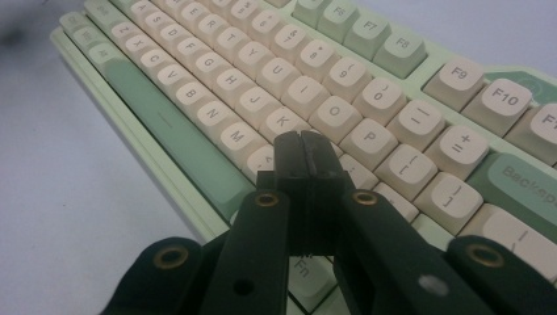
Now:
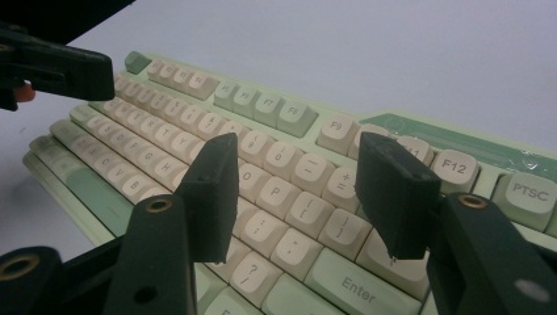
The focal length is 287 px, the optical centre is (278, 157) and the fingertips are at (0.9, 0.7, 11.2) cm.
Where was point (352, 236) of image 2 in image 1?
[465, 210]
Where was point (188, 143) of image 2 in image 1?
[259, 57]
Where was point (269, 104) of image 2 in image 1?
[372, 28]
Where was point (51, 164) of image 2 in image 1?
[86, 48]
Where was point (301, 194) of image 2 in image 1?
[401, 147]
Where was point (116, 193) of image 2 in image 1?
[165, 98]
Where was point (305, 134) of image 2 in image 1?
[409, 75]
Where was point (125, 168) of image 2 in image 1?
[178, 71]
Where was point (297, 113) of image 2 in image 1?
[408, 47]
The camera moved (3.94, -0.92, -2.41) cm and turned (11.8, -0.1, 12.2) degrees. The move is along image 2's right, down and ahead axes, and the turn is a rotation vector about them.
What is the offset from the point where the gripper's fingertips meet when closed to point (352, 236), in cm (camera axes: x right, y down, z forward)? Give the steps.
Same point in image 1: (465, 210)
Lens distortion: small
Without the rotation = (465, 210) rotated by (-11.8, 0.1, -12.2) degrees = (488, 230)
Parallax in x = 488 - 352 = 136 px
Pixels from centre = 488 - 278 = 210 px
Depth = (focal length · move right - pixels from centre · move ahead) / parallax = (287 · 3.94 - 210 · (-2.41)) / 136 = (1130.78 - (-506.1)) / 136 = 1636.88 / 136 = 12.0 cm
Right of the camera = (x - centre x) · depth / focal length = (352 - 278) · 12.0 / 287 = 3.1 cm
Down from the camera = (y - centre y) · depth / focal length = (236 - 157) · 12.0 / 287 = 3.3 cm
From the fingertips = (right, down, depth) - fingertips = (3.1, 3.3, 12.0) - (0.9, 0.7, 11.2) = (2.2, 2.6, 0.8) cm
Would the fingertips close on that exact spot? no
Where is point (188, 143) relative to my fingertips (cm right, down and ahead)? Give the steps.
Same point in image 1: (259, 57)
Lens distortion: small
Without the rotation = (259, 57) rotated by (-11.8, 0.1, -12.2) degrees = (247, 125)
Parallax in x = 247 - 188 = 59 px
Pixels from centre = 247 - 278 = -31 px
Depth = (focal length · move right - pixels from centre · move ahead) / parallax = (287 · 3.94 - (-31) · (-2.41)) / 59 = (1130.78 - 74.71) / 59 = 1056.07 / 59 = 17.9 cm
Right of the camera = (x - centre x) · depth / focal length = (188 - 278) · 17.9 / 287 = -5.6 cm
Down from the camera = (y - centre y) · depth / focal length = (143 - 157) · 17.9 / 287 = -0.9 cm
From the fingertips = (right, down, depth) - fingertips = (-5.6, -0.9, 17.9) - (0.9, 0.7, 11.2) = (-6.5, -1.6, 6.7) cm
Would the fingertips close on that exact spot? no
